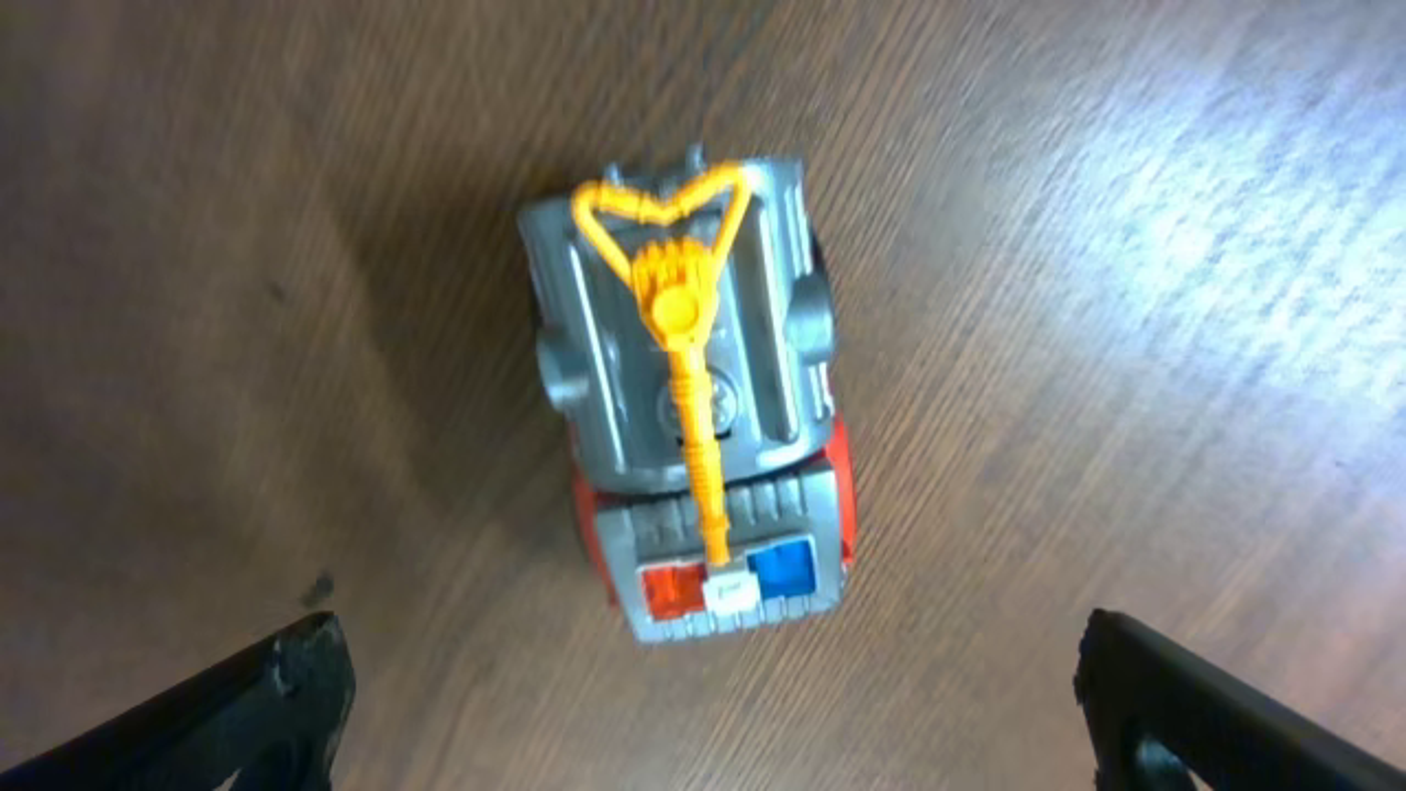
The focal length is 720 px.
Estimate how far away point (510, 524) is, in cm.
19.1
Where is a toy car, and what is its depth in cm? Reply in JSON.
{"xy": [682, 286], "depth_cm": 10.0}
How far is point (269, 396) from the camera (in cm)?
18.0
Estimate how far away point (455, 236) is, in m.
0.171
